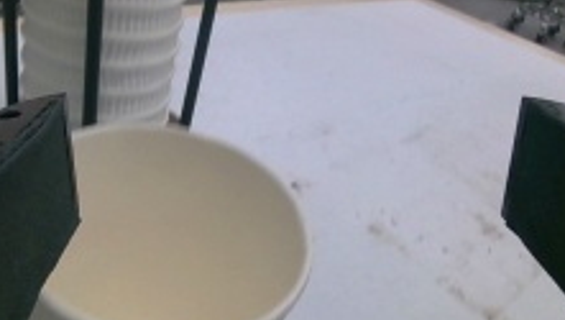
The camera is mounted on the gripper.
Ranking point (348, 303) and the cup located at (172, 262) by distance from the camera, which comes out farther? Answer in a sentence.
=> Looking at point (348, 303) and the cup located at (172, 262), the one further back is point (348, 303).
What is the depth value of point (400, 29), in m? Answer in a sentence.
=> The camera sees point (400, 29) at a depth of 0.639 m.
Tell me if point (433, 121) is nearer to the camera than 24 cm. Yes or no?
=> No
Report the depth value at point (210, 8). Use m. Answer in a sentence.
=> From the viewpoint of this photo, point (210, 8) is 0.271 m away.
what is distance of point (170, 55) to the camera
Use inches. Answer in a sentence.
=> The camera sees point (170, 55) at a depth of 10.6 in.
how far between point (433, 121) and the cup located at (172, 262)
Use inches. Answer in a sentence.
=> distance from point (433, 121) to the cup located at (172, 262) is roughly 12.6 in
